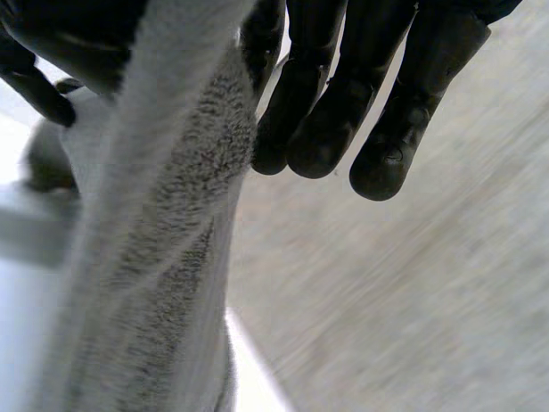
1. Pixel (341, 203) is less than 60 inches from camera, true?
Yes.
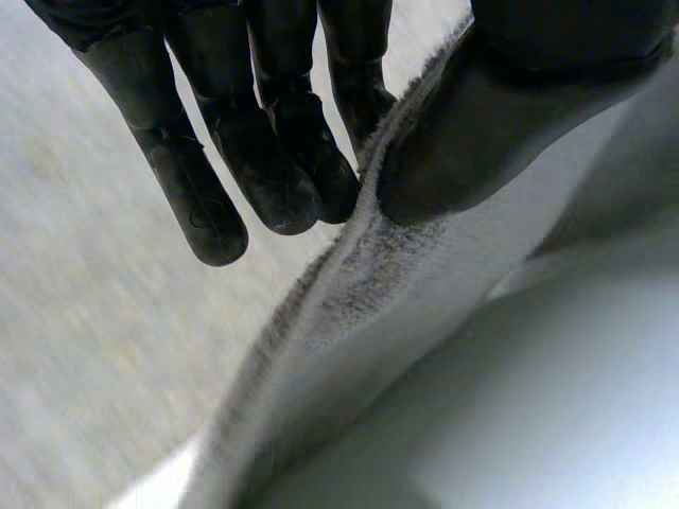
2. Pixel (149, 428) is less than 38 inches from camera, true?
Yes.
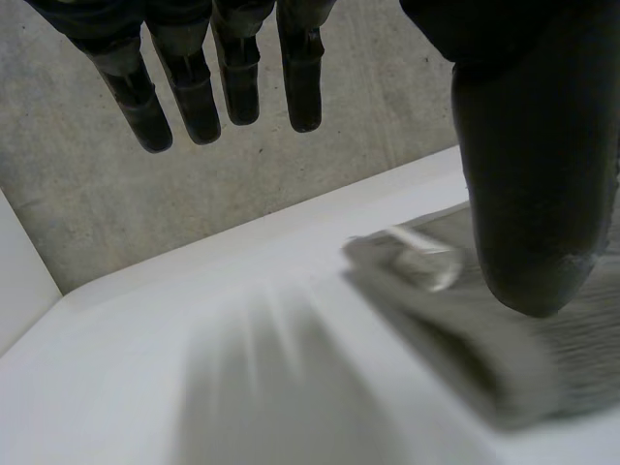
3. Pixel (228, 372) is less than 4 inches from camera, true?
No.
